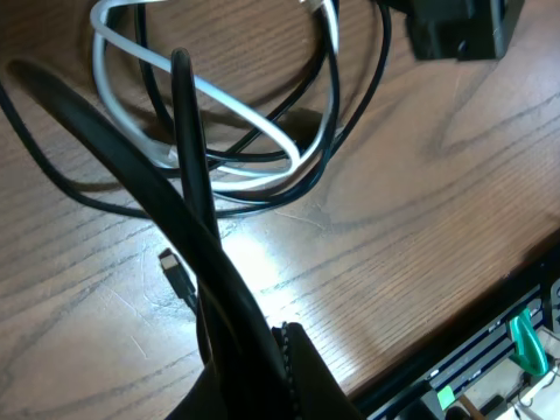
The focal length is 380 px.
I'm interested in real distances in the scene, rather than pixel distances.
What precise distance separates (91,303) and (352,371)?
203mm

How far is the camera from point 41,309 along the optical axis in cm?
18.6

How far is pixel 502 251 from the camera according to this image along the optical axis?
12.89 inches

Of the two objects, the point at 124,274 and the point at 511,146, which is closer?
the point at 124,274

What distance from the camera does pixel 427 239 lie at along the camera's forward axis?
284 mm

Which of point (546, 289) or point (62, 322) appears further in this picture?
point (546, 289)

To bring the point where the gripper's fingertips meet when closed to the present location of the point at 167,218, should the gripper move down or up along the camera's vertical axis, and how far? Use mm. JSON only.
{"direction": "up", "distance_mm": 32}

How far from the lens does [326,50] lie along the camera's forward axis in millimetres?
204

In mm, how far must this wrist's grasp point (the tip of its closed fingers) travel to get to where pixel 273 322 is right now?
160

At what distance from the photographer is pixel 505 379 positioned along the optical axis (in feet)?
6.88

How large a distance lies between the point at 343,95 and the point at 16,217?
178mm

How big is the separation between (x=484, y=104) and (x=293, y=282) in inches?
7.09

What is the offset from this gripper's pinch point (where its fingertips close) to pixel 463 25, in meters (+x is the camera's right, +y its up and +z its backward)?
(0.062, 0.092, -0.025)

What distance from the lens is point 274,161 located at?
0.21 m

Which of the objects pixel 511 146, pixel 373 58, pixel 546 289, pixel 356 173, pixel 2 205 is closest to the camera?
pixel 2 205

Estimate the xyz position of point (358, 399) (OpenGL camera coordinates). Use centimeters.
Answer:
(6.4, -15.4, -30.9)

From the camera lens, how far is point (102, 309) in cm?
20.0

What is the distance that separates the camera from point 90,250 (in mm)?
187

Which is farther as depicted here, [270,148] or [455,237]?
[455,237]

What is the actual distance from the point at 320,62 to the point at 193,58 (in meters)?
0.07

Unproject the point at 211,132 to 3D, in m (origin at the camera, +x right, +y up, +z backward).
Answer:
(-0.035, 0.040, -0.193)

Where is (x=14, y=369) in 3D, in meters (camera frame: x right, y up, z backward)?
(-0.138, -0.083, -0.190)

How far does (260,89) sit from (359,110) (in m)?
0.06

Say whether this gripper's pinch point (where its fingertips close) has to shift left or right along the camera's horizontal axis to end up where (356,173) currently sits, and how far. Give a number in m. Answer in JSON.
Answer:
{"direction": "right", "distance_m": 0.052}

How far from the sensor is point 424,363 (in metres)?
0.32

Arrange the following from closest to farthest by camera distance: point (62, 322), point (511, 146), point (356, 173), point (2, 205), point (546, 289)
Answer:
point (2, 205)
point (62, 322)
point (356, 173)
point (511, 146)
point (546, 289)

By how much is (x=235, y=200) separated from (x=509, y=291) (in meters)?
0.27
